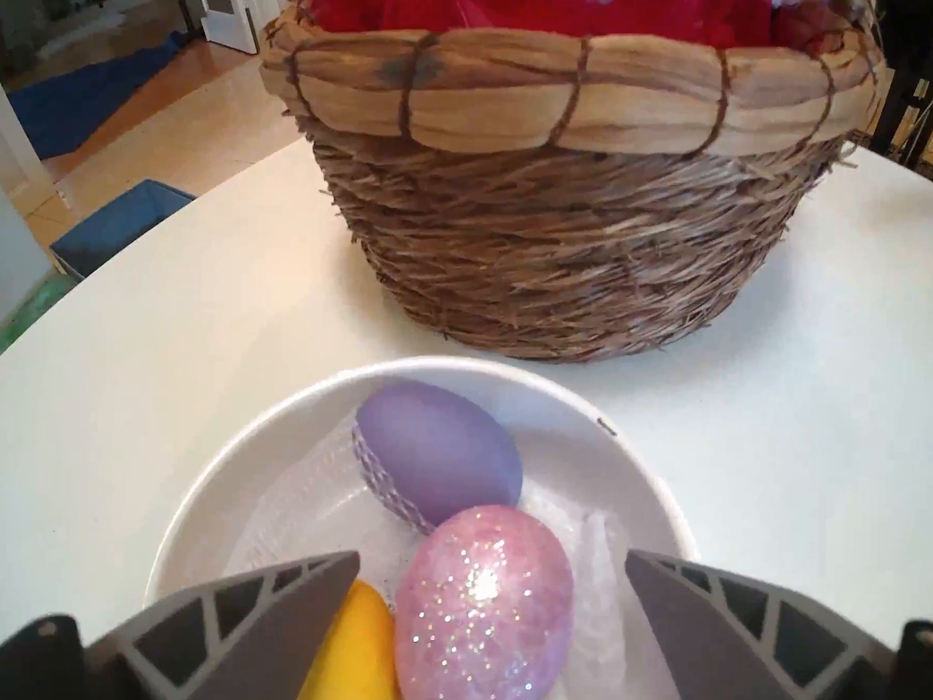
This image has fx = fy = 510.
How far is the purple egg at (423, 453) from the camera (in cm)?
14.8
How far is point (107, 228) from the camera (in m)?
1.199
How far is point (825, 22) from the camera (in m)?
0.162
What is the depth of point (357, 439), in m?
0.141
